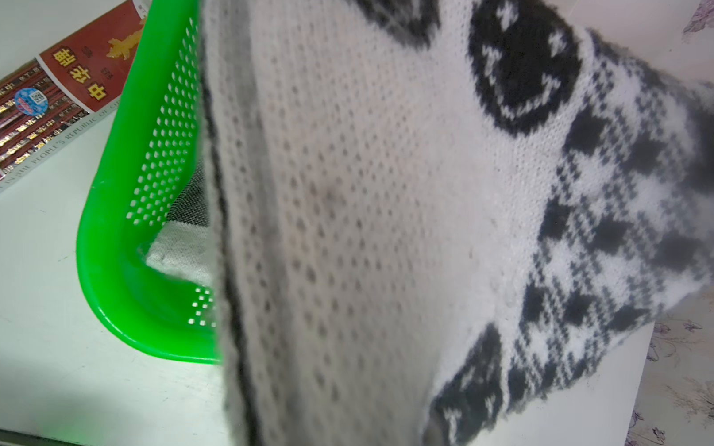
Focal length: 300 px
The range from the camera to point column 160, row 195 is 196 millimetres.
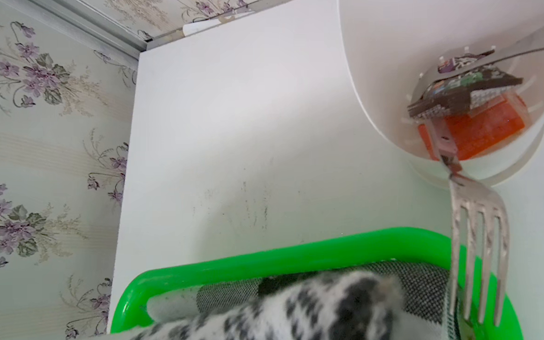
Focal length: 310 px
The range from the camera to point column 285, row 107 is 385 millimetres.
